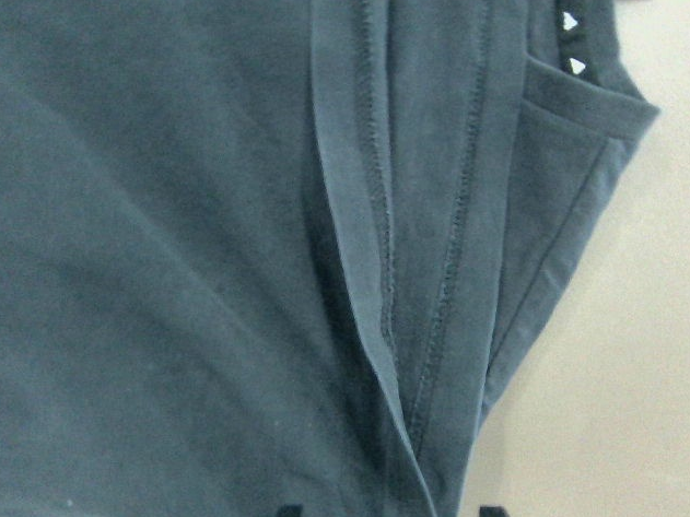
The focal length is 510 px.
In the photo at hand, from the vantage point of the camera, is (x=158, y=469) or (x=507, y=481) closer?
(x=158, y=469)

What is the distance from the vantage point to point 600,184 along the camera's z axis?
0.628 ft

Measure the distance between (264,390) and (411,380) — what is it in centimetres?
5.3

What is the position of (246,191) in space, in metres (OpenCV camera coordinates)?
(-0.035, -0.024, 0.182)

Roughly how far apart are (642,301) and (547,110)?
0.085 meters

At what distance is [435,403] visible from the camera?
7.17 inches

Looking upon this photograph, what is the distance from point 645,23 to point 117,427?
260 millimetres

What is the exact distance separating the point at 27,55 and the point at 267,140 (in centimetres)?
8.9

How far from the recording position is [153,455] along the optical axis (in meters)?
0.170

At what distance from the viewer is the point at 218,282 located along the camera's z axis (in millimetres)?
178

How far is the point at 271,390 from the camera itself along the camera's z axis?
17.6 centimetres

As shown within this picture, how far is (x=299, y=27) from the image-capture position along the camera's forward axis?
0.189 metres

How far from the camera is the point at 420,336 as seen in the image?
0.185 metres

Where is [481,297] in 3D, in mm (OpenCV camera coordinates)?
(51, 15, 188)

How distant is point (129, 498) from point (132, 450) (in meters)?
0.015

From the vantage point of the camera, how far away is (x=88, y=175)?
17.7 centimetres

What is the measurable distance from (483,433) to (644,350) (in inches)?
2.90

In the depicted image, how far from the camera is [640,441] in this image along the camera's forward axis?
0.197 m

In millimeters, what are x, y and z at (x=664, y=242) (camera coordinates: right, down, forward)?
(130, -7, 205)
